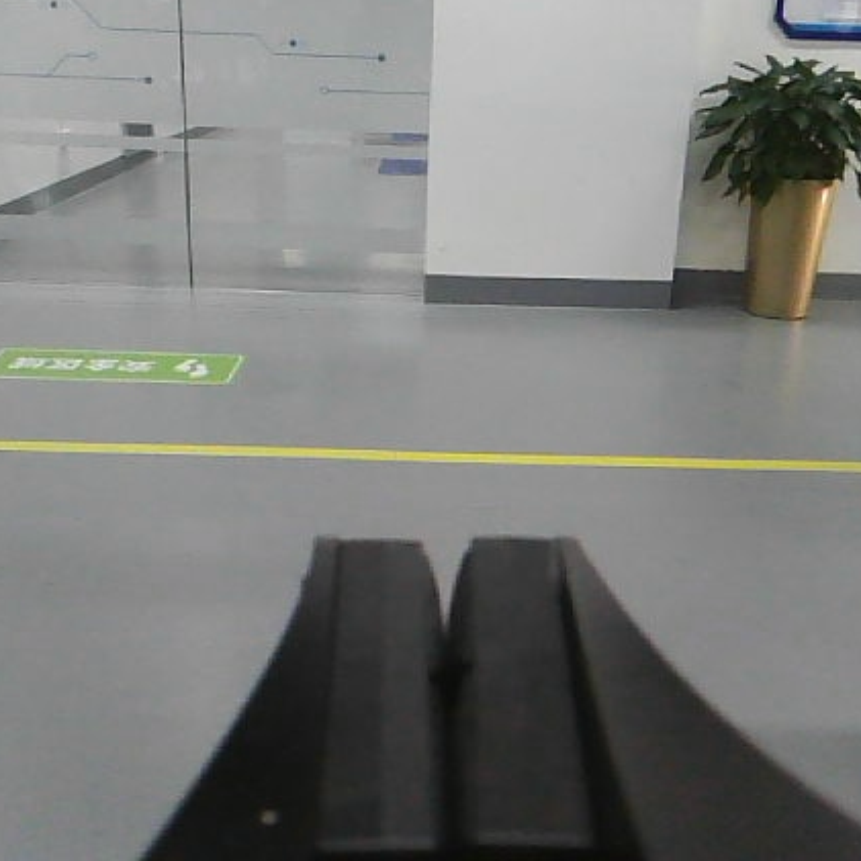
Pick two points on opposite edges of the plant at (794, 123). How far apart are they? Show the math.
Real size ≈ 43.3 cm
Edges: (794, 60), (794, 178)
Size in the image = 178 − 60 = 118 px
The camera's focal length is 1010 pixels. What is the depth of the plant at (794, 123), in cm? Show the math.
Distance from the camera = focal length × real size ÷ size in the image = 1010 × 43.3 ÷ 118 = 370.6 cm
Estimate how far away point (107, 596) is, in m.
1.820
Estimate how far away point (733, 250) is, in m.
3.984
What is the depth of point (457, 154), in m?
3.776
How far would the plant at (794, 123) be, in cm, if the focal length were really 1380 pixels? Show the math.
Distance from the camera = focal length × real size ÷ size in the image = 1380 × 43.3 ÷ 118 = 506.4 cm
